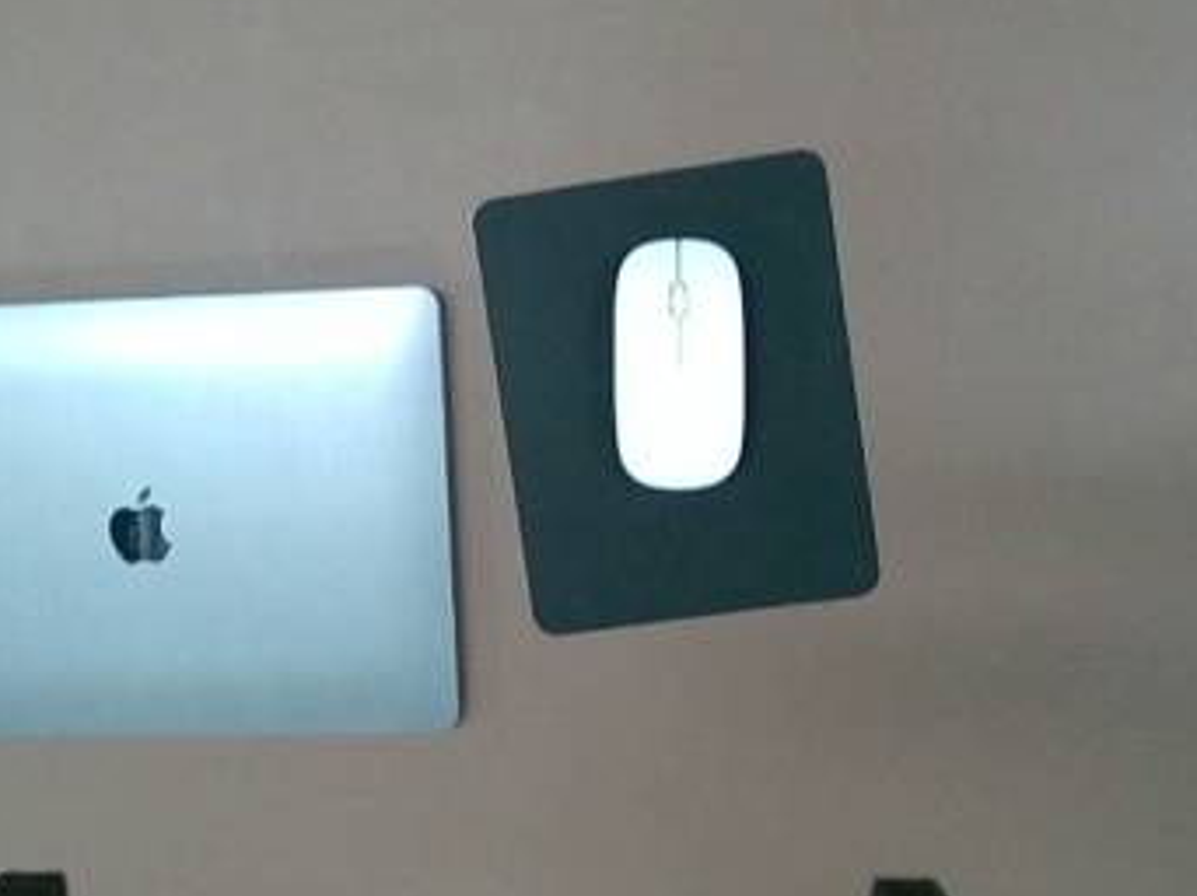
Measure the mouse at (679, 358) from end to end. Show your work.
Actual size ≈ 11.5 cm
Edges: (679, 239), (679, 491)
Size in the image = 491 − 239 = 252 px
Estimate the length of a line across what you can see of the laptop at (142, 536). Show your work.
Actual size ≈ 21.0 cm
Edges: (132, 302), (151, 732)
Size in the image = √((151 − 132)² + (732 − 302)²) = 430 px
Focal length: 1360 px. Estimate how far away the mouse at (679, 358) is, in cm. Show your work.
Distance from the camera = focal length × actual size ÷ size in the image = 1360 × 11.5 ÷ 252 = 62.1 cm
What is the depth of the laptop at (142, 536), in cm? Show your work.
Distance from the camera = focal length × actual size ÷ size in the image = 1360 × 21.0 ÷ 430 = 66.4 cm
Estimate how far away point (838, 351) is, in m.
0.63
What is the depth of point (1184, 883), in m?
0.64
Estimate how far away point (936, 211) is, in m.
0.62
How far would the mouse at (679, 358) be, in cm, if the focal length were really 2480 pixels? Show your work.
Distance from the camera = focal length × actual size ÷ size in the image = 2480 × 11.5 ÷ 252 = 113.2 cm
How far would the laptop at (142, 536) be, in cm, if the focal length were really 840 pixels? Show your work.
Distance from the camera = focal length × actual size ÷ size in the image = 840 × 21.0 ÷ 430 = 41.0 cm
